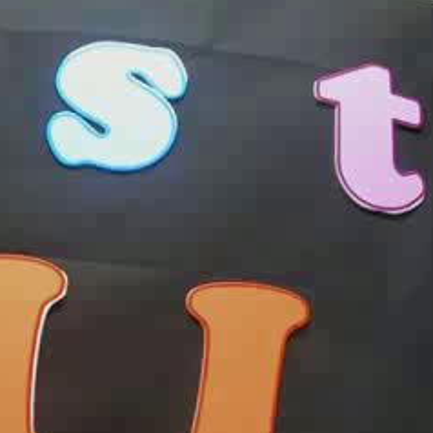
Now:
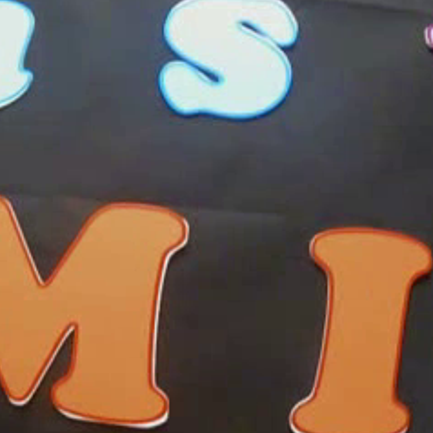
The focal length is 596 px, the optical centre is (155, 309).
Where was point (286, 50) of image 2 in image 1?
[174, 102]
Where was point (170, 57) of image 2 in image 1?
[59, 107]
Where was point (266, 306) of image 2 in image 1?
[143, 357]
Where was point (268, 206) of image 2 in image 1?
[147, 259]
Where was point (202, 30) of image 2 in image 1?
[93, 80]
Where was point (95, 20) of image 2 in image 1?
out of view
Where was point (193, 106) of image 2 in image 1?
[79, 157]
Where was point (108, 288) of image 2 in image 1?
out of view
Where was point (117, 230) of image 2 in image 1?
out of view
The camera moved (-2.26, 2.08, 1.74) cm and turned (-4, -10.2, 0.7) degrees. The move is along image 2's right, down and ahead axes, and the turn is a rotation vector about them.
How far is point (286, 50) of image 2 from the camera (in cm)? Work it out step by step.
In image 1: (174, 102)
Lens distortion: too large to triangulate
Estimated depth ≈ 81.9 cm
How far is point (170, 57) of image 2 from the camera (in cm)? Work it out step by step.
In image 1: (59, 107)
Lens distortion: too large to triangulate
Estimated depth ≈ 83.9 cm
